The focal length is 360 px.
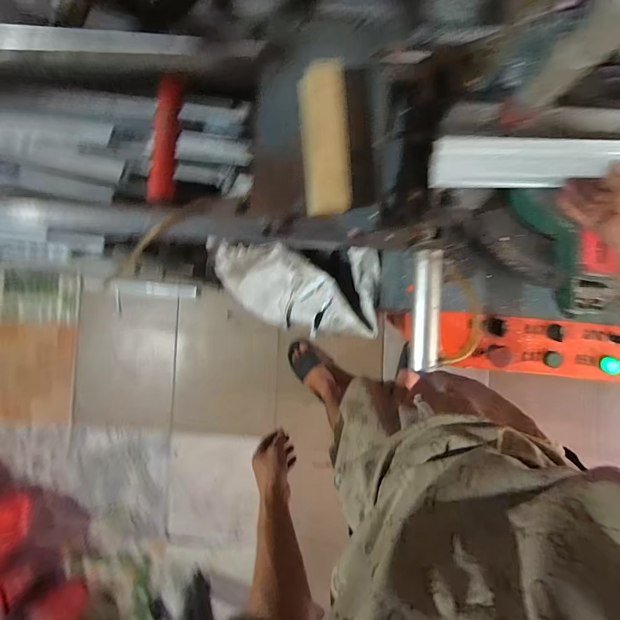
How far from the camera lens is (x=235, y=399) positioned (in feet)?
5.206

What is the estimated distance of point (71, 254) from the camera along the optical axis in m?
0.883

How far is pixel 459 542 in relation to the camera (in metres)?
0.311

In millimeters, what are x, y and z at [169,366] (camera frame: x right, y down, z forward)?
(-613, 244, 1591)

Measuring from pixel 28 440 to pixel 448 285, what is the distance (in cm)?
184.6

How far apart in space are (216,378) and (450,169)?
4.325 ft

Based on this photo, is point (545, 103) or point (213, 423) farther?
point (213, 423)

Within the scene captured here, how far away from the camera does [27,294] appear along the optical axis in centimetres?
168.3

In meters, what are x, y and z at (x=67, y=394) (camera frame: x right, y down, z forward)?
(-1.073, 0.369, 1.631)

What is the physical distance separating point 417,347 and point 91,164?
29.30 inches

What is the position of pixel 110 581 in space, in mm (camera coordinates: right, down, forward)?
(-812, 1102, 1542)

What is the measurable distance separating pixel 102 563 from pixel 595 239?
6.591 ft

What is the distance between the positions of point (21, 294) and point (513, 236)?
2.001m

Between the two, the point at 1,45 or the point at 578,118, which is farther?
the point at 1,45

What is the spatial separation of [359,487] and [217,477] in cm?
123.6

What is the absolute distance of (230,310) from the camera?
155.3 centimetres

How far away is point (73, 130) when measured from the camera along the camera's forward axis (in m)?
0.740

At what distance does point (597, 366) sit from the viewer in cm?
66.9

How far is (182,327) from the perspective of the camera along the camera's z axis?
1.605 meters

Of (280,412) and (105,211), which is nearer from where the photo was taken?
(105,211)

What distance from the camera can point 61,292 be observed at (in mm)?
1640

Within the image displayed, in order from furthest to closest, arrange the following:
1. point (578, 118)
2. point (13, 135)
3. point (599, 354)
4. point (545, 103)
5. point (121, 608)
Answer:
point (121, 608), point (13, 135), point (599, 354), point (578, 118), point (545, 103)

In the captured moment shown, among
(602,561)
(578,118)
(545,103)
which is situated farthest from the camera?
(578,118)
